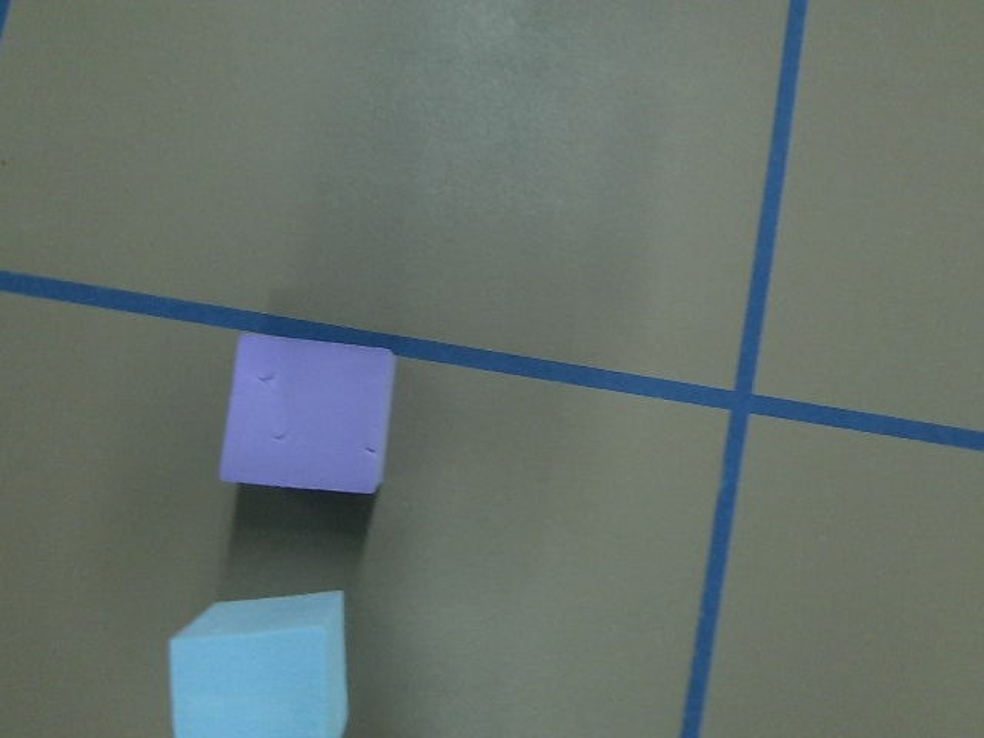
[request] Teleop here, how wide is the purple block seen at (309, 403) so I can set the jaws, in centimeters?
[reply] ~6.4 centimeters
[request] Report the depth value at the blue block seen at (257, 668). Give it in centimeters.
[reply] ~27.7 centimeters
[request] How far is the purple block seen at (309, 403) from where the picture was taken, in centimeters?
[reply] ~28.8 centimeters
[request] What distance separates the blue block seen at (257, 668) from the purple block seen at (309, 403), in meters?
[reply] ~0.104 meters
